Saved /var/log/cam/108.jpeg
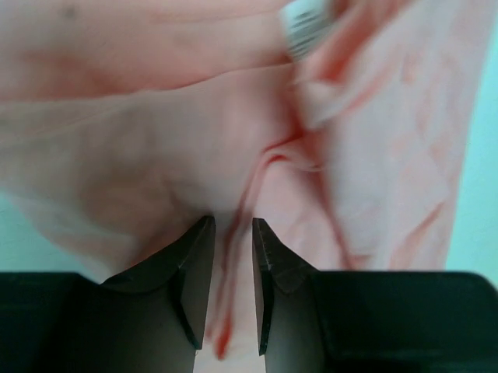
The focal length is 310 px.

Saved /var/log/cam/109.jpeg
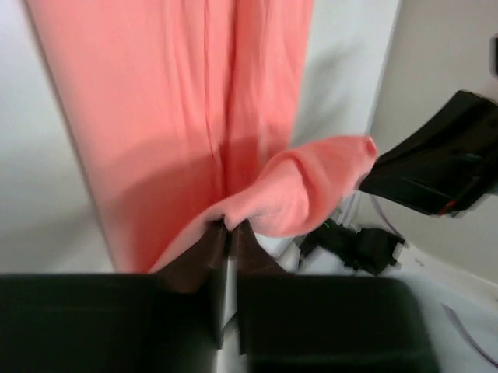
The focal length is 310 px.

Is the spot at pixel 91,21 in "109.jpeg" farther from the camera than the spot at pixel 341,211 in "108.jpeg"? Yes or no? no
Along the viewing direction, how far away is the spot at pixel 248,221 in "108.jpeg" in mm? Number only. 154
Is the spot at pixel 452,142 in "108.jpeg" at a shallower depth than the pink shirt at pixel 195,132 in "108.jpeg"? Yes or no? no
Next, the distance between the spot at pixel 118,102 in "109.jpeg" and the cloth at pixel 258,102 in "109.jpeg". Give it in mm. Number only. 118
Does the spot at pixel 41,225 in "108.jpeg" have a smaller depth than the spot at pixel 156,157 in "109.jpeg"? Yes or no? yes
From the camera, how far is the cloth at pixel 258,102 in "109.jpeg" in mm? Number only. 237
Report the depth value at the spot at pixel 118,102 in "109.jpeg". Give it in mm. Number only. 149
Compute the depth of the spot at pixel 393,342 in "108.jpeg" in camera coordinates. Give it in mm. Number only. 30
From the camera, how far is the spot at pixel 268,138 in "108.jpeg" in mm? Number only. 142
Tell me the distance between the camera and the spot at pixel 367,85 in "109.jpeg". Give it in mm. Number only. 520
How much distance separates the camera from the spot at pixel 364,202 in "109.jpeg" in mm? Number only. 837
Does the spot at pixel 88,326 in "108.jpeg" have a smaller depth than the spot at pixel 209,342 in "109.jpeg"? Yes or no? yes
